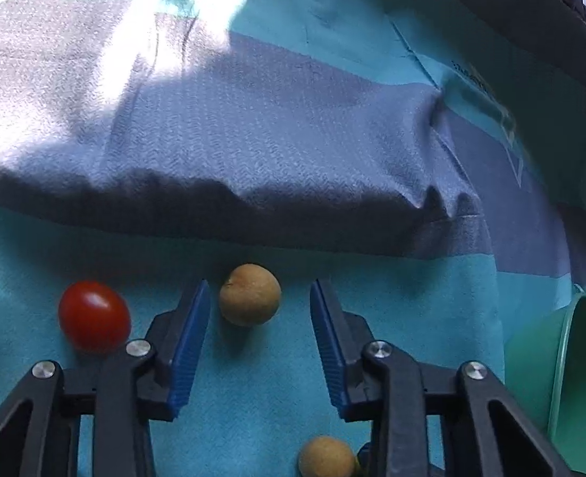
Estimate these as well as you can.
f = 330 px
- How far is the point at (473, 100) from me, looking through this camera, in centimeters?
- 32.1 cm.
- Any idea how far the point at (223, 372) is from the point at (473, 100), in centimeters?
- 37.9 cm.
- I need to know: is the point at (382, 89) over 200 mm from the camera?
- Yes.
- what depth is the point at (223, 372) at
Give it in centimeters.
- 13.0 cm.
